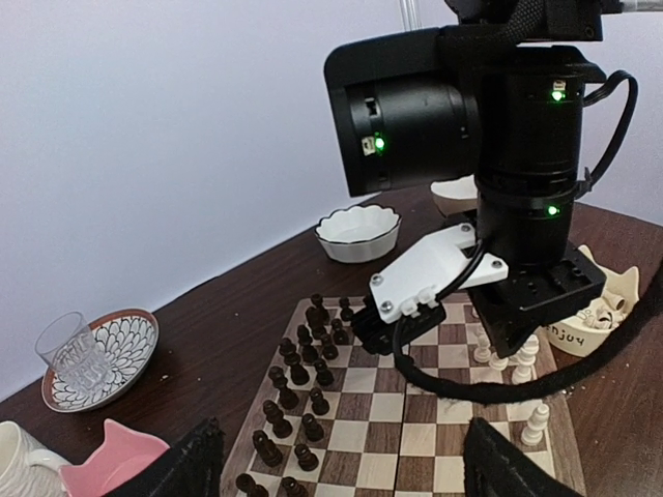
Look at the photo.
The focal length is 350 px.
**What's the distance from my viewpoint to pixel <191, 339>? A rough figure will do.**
45cm.

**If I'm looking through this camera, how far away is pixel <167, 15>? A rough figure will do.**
43cm.

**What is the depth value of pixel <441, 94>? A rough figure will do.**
12cm.

